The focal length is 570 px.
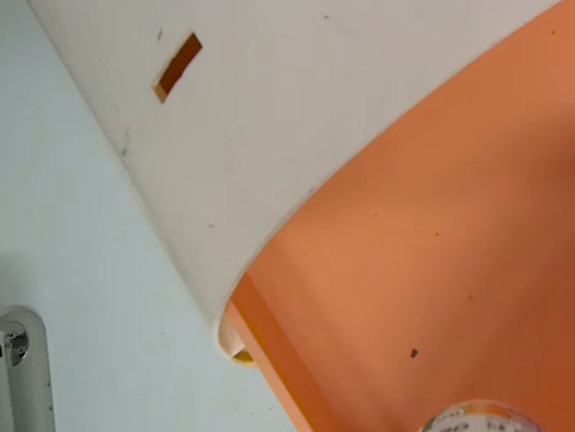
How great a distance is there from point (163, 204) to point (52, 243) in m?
0.308

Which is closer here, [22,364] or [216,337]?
[216,337]

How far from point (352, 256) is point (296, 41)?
0.083m

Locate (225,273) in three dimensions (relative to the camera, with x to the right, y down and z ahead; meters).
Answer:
(-0.015, 0.015, 0.179)

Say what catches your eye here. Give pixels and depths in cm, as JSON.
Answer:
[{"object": "pulled-out peach drawer", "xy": [561, 208], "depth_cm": 19.4}]

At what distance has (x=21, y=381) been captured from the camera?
459 mm

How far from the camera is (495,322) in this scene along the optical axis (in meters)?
0.195

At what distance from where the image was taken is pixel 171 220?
0.200 m

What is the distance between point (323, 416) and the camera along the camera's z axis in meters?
0.196

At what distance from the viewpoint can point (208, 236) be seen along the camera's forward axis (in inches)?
7.20

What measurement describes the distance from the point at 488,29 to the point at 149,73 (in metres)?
0.102

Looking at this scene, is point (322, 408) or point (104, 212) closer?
point (322, 408)

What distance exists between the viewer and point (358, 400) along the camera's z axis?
205 mm

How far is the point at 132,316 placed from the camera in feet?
1.487

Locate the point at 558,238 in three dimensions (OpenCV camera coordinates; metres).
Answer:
(0.097, 0.008, 0.192)

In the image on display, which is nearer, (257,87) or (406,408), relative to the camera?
(257,87)

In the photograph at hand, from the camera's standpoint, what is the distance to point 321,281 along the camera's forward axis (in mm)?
222

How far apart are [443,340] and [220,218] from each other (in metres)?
0.086
